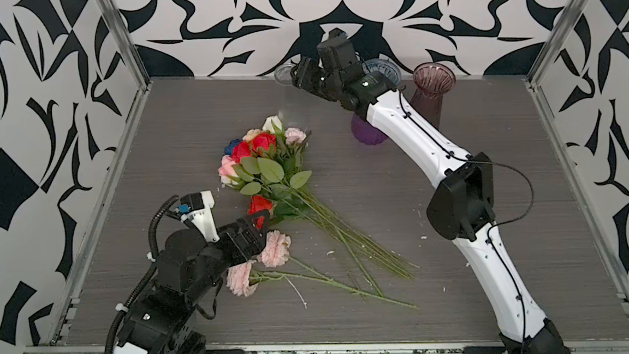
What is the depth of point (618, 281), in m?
0.911
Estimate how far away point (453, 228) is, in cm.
63.7
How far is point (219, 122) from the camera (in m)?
1.167
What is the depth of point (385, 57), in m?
1.242
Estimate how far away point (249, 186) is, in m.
0.946
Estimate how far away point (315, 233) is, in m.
0.924
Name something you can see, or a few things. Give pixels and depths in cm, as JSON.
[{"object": "pink peony flower stem", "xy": [275, 260], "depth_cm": 86.3}, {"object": "clear glass vase", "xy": [282, 75], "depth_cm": 93.4}, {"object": "red rose stem", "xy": [258, 204], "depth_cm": 92.8}, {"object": "mixed artificial flower bouquet", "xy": [307, 240], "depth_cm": 91.8}]
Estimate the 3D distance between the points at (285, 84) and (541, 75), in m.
0.812
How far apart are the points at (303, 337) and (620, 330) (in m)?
0.621
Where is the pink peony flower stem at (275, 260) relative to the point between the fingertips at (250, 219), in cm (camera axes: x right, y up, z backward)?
4.1, -10.0, -6.2
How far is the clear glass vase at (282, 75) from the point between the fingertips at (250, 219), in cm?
32.5
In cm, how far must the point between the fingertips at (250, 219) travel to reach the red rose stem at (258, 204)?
12.8
